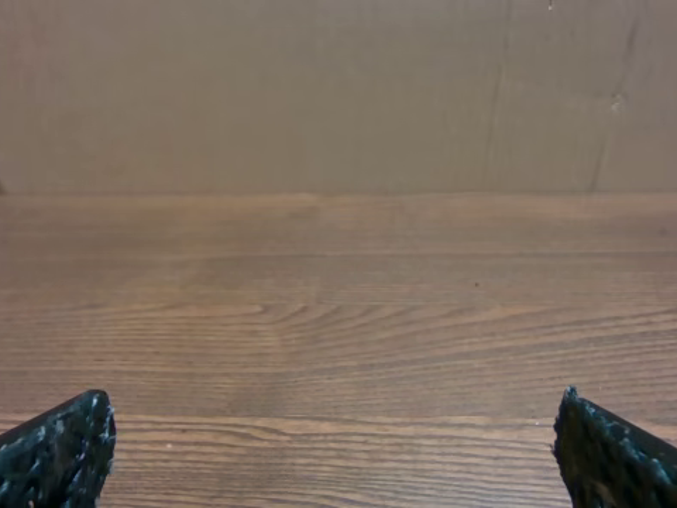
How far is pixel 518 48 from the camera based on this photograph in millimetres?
527

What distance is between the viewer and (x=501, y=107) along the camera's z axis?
22.04 inches

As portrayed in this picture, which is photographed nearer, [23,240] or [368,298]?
[368,298]

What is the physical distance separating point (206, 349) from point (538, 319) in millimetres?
269

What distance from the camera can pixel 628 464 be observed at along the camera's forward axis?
72mm

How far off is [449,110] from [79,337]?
0.467 metres

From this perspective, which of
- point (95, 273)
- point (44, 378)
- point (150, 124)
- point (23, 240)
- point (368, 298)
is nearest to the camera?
point (44, 378)

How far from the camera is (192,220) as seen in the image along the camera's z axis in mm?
559

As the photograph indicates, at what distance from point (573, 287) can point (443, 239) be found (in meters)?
0.138

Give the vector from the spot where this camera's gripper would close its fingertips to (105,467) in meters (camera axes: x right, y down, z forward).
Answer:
(-0.047, 0.010, -0.002)

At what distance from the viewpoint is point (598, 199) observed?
0.578 meters

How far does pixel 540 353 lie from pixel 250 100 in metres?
0.433

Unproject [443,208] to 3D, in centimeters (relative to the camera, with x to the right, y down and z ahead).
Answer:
(13.0, -5.7, 56.6)

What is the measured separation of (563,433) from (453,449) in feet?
0.655

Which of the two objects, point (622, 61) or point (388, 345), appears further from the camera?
point (622, 61)

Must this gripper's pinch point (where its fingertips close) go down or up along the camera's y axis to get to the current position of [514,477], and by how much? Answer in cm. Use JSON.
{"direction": "down", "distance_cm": 9.3}

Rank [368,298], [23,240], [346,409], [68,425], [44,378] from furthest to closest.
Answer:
[23,240]
[368,298]
[44,378]
[346,409]
[68,425]

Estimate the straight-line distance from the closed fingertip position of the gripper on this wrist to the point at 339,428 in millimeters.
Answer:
210

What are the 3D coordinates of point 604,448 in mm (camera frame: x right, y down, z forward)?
(46, 34, 78)

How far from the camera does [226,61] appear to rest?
0.543 m

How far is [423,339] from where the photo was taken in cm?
36.0

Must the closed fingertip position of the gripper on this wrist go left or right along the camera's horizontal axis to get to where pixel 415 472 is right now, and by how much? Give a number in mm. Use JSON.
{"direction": "right", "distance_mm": 45}

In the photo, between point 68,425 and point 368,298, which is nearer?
point 68,425

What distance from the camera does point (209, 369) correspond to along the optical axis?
1.113 feet

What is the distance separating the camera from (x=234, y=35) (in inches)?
20.86

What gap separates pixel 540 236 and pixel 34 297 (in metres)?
0.514

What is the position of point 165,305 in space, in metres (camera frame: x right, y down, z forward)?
(-0.154, 0.046, 0.410)
